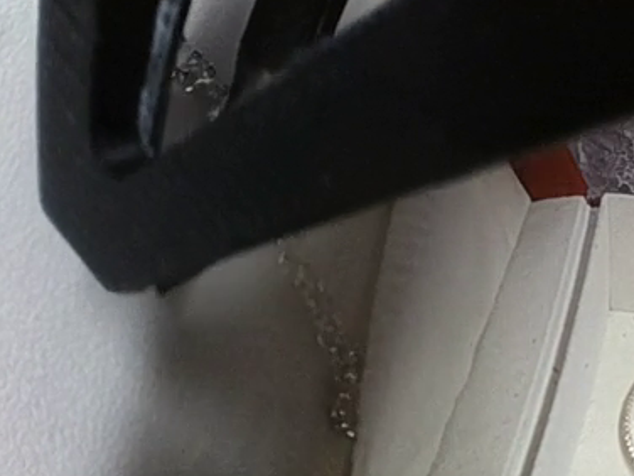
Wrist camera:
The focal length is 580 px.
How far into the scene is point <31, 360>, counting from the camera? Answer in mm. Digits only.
69
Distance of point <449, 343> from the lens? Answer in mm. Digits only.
130
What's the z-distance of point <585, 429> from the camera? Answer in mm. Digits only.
162
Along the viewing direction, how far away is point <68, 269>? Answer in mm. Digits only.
74
